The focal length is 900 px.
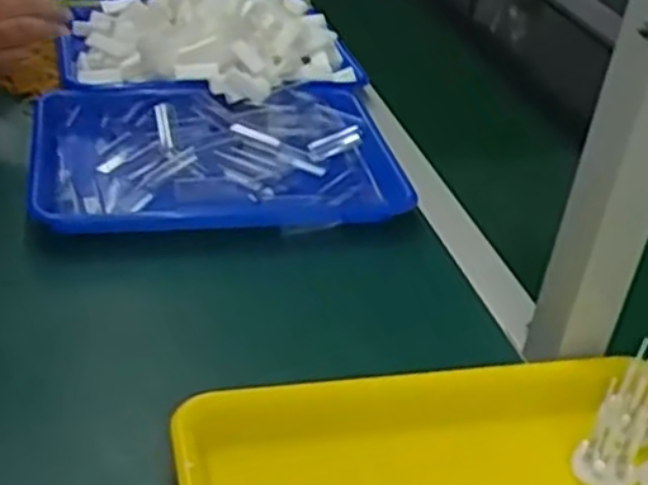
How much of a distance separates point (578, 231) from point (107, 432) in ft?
1.098

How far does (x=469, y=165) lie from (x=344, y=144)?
0.164 metres

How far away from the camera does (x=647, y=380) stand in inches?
22.91

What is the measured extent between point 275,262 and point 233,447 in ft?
0.735

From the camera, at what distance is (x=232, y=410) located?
549 mm

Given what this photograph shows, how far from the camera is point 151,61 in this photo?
955 millimetres

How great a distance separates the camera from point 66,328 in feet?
2.339

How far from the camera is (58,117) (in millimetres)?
866

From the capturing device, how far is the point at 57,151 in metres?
0.871

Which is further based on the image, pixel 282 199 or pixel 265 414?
pixel 282 199

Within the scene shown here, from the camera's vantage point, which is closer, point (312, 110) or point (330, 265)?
point (330, 265)

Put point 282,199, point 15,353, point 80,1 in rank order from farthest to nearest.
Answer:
point 80,1 → point 282,199 → point 15,353

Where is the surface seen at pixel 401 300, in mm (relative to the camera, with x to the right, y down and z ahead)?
(63, 48, 732)

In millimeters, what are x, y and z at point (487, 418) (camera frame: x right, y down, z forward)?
(106, 114, 582)

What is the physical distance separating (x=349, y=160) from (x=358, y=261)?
0.520 ft

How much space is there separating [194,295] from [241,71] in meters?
0.310

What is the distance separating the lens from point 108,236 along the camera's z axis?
745 millimetres

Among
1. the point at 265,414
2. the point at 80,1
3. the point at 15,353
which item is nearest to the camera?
the point at 265,414

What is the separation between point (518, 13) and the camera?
8.634 ft

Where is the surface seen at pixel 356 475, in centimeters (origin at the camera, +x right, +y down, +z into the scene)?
(2.1, 15.0, 57.6)

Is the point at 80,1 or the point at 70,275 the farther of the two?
the point at 80,1

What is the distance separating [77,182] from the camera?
0.820 m

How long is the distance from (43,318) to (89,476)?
0.200 metres
